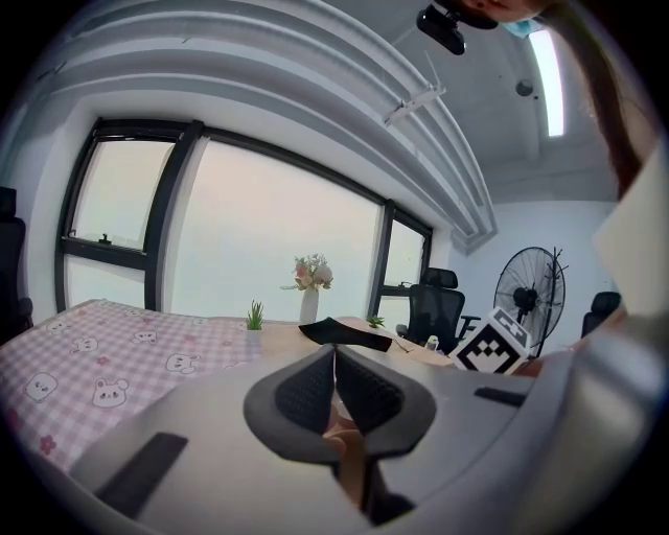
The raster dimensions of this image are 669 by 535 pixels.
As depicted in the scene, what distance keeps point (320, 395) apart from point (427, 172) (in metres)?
1.697

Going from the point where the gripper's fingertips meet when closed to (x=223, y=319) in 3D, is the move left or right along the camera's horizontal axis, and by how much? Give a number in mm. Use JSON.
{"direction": "left", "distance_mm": 472}

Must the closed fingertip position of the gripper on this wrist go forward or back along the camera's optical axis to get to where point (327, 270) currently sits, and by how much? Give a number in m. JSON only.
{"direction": "forward", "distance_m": 0.520}

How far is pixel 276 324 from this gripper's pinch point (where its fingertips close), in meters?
0.634

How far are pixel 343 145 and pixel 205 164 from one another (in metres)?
0.894

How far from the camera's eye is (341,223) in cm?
129.3

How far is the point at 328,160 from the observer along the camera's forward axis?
39.98 inches

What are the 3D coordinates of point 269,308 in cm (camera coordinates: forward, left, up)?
(103.9, 45.3, -29.4)

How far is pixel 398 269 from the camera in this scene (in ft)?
5.507

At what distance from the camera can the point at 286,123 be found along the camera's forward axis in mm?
686

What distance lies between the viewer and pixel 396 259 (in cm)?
164.6

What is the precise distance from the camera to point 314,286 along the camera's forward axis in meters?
0.657

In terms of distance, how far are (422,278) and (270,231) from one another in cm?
135.9

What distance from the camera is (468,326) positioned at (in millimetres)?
1330

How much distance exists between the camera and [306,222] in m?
1.138

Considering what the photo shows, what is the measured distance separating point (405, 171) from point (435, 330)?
142.5 cm

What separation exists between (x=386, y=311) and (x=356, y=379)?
5.573ft

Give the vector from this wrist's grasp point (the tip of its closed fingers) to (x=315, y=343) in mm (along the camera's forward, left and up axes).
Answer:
(445, 78, -234)

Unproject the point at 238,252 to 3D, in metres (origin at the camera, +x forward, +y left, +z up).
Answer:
(0.918, 0.607, 0.093)

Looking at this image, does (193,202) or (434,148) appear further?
(434,148)

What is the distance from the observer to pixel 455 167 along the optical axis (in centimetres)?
101.1

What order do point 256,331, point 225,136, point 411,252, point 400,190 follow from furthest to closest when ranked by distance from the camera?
point 411,252 > point 400,190 > point 225,136 > point 256,331

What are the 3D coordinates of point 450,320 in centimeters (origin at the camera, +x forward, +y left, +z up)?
(119.6, -104.7, -48.3)

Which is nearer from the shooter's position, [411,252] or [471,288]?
[411,252]

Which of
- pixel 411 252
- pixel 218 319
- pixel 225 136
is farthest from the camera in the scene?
pixel 411 252

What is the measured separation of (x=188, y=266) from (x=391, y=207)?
171.2cm

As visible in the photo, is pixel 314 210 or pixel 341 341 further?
pixel 314 210
